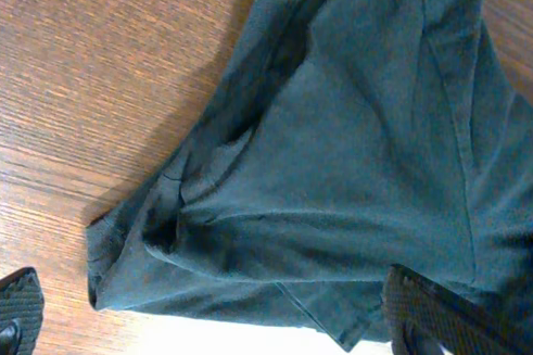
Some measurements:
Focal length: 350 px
Query: Say how far the tool tip is from the cloth at (364, 160). Give it in cm.
Result: 13.2
